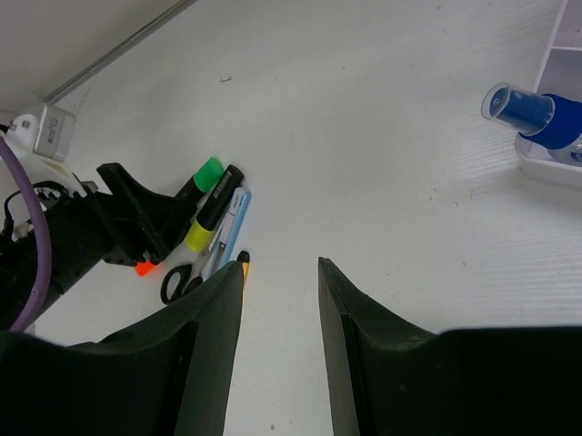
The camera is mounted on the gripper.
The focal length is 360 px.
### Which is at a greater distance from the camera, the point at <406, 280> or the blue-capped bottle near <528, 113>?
The point at <406, 280> is deeper.

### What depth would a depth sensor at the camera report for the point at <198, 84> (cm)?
Somewhere near 43 centimeters.

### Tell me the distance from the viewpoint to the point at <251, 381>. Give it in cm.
The depth is 37 centimeters.

